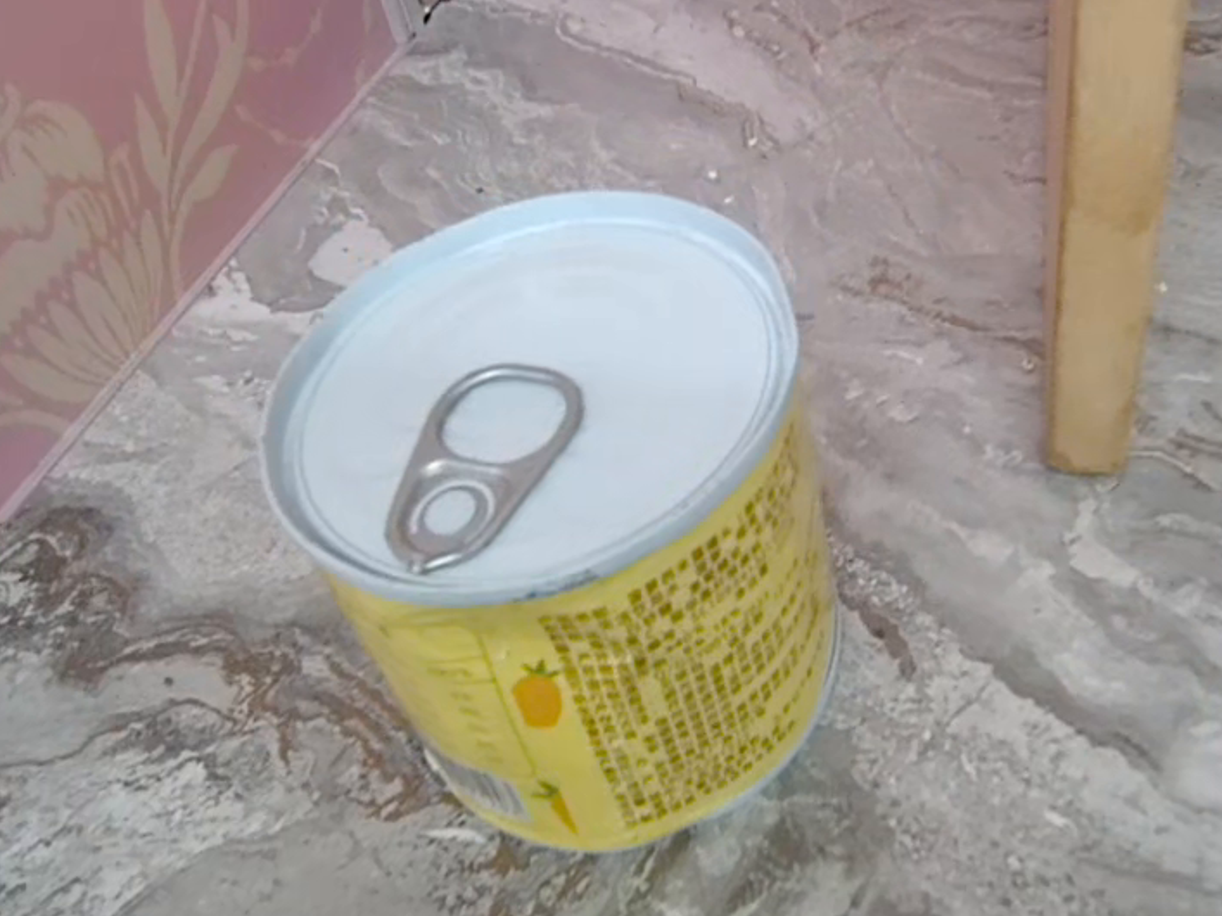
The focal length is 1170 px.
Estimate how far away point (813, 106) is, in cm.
31.4
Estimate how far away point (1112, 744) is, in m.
0.181
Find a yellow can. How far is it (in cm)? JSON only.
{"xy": [557, 526], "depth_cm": 14.3}
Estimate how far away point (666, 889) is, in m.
0.174
